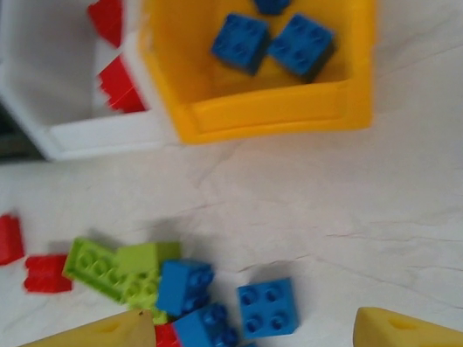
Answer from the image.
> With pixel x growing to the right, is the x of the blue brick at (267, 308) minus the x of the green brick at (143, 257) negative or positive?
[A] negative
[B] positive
[B]
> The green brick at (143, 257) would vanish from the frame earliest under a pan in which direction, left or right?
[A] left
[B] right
[B]
